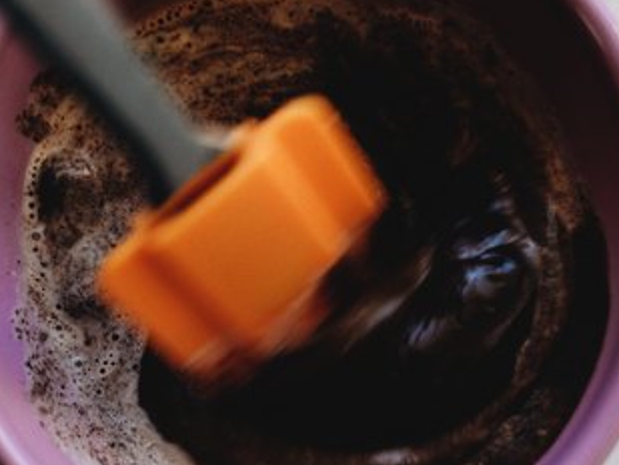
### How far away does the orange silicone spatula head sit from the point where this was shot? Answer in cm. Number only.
32.5

